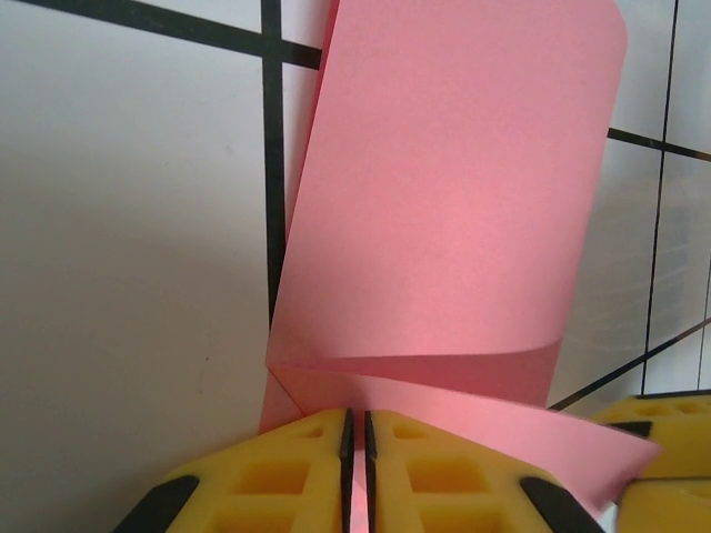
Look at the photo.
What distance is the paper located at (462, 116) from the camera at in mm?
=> 108 millimetres.
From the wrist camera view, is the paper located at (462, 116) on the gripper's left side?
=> Nope.
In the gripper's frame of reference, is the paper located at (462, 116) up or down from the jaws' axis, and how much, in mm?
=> Up 58 millimetres.
